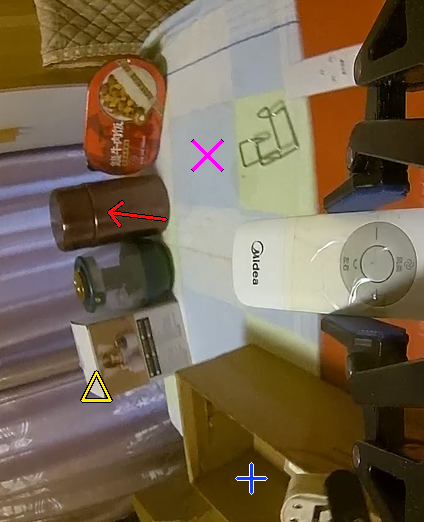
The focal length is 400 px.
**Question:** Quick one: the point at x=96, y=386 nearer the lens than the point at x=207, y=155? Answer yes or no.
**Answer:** No.

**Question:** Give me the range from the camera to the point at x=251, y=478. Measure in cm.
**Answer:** 56.4 cm.

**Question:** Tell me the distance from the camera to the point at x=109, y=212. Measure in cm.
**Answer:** 65.5 cm.

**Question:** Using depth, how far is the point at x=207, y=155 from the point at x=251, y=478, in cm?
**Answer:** 49.9 cm.

